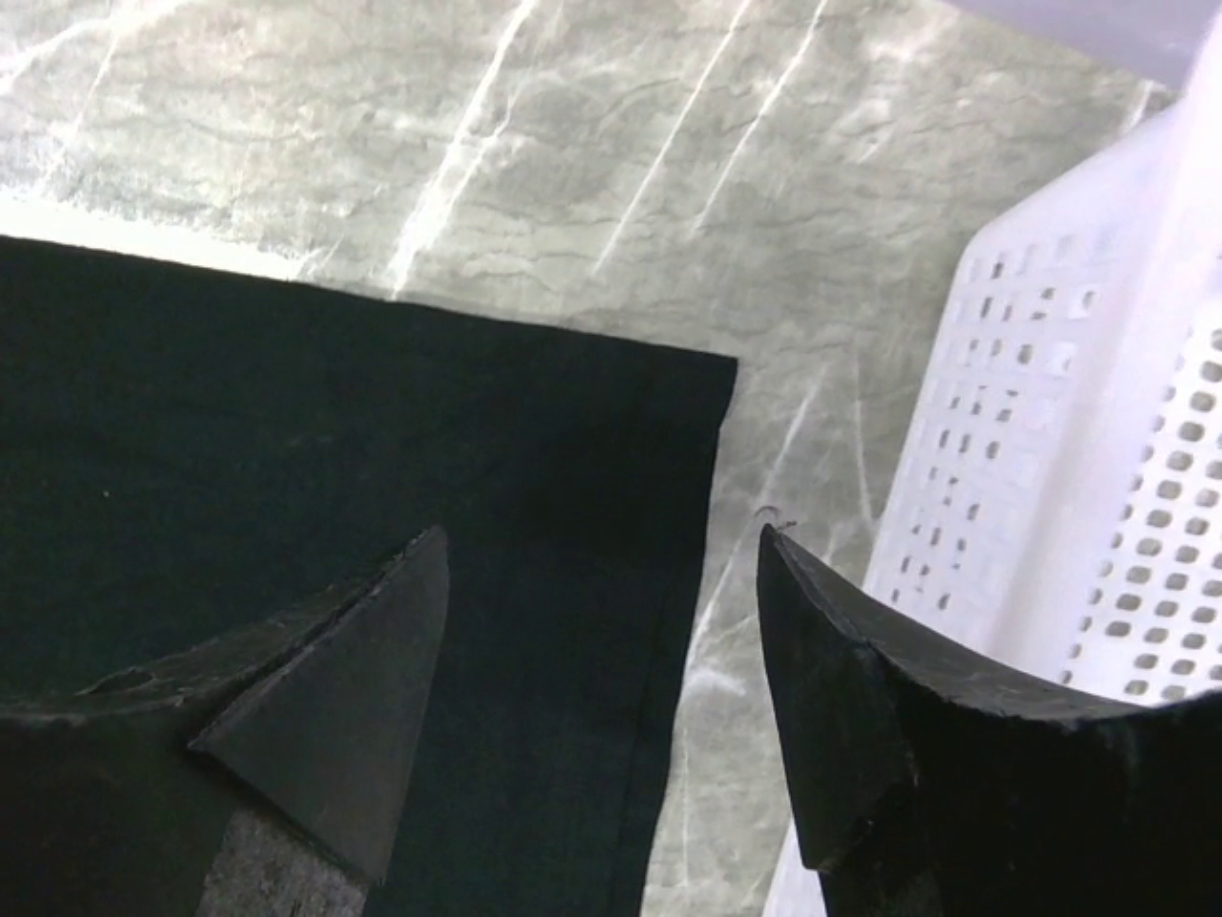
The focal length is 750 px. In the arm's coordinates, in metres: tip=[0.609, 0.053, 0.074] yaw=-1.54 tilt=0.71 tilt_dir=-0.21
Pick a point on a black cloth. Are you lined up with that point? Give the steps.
Black cloth: pixel (222, 440)
Spot straight below the gripper: (568, 486)
Offset right in the image: about -0.085 m
Offset up in the image: about 0.016 m
Image right, in the arm's axes = (cos(yaw), sin(yaw)) = (cos(-1.54), sin(-1.54)) = (0.031, -1.000)
Image up, in the arm's axes = (-sin(yaw), cos(yaw)) = (1.000, 0.031)
Move = offset right * image right + offset up * image up = -0.085 * (0.031, -1.000) + 0.016 * (1.000, 0.031) = (0.013, 0.085) m
New position = tip + move = (0.609, 0.053) + (0.013, 0.085) = (0.622, 0.138) m
Length of the move = sqrt(0.013^2 + 0.085^2) = 0.086 m
Lined up (within 0.02 m)? 0.086 >= 0.02, so no
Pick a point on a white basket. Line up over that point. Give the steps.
White basket: pixel (1051, 535)
Spot straight below the gripper: (568, 486)
Offset right in the image: about 0.059 m
Offset up in the image: about 0.013 m, after correcting for the viewing angle (in raw pixels, the point is below the landing spot)
Image right, in the arm's axes = (cos(yaw), sin(yaw)) = (cos(-1.54), sin(-1.54)) = (0.031, -1.000)
Image up, in the arm's axes = (-sin(yaw), cos(yaw)) = (1.000, 0.031)
Move = offset right * image right + offset up * image up = 0.059 * (0.031, -1.000) + 0.013 * (1.000, 0.031) = (0.015, -0.059) m
New position = tip + move = (0.609, 0.053) + (0.015, -0.059) = (0.624, -0.006) m
Length of the move = sqrt(0.015^2 + (-0.059)^2) = 0.061 m
Lined up before the move (within 0.02 m)? 0.061 >= 0.02, so no
